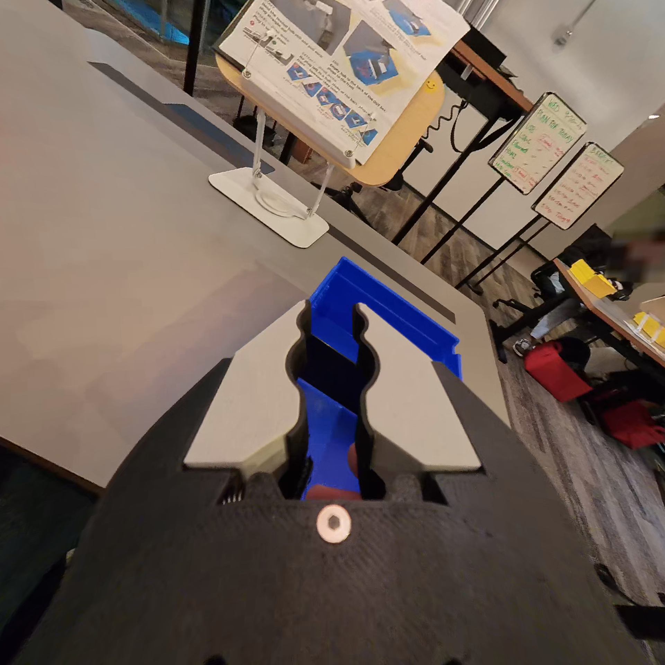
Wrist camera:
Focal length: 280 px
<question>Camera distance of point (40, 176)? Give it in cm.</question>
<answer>About 34.5 cm.</answer>
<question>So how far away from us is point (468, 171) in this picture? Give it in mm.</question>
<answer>It's about 3937 mm away.</answer>
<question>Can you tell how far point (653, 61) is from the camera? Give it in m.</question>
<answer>That's 2.997 m.</answer>
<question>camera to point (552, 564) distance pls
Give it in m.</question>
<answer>Point (552, 564) sits about 0.048 m away.</answer>
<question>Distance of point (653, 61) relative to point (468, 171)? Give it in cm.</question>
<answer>It's about 191.2 cm.</answer>
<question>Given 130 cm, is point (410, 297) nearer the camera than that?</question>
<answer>yes</answer>
